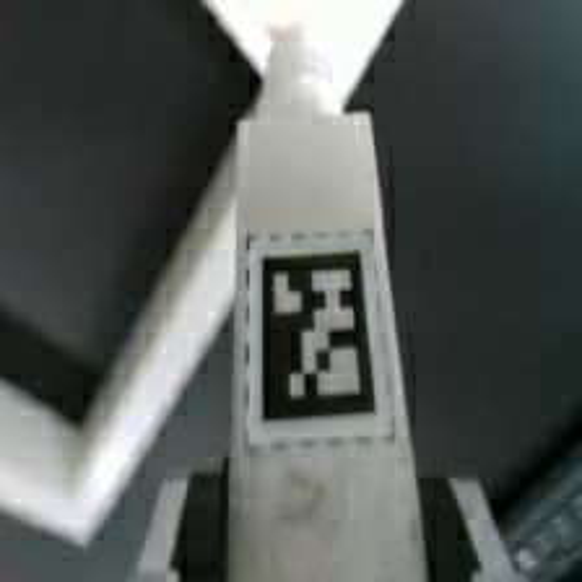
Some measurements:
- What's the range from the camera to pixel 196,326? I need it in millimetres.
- 210 mm or so.
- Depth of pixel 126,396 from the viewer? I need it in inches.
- About 8.8 in.
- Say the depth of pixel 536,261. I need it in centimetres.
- 28.3 cm.
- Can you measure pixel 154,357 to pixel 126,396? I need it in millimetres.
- ~25 mm
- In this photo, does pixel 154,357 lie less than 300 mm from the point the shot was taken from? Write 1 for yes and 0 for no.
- 1
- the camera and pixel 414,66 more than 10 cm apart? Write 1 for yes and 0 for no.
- 1
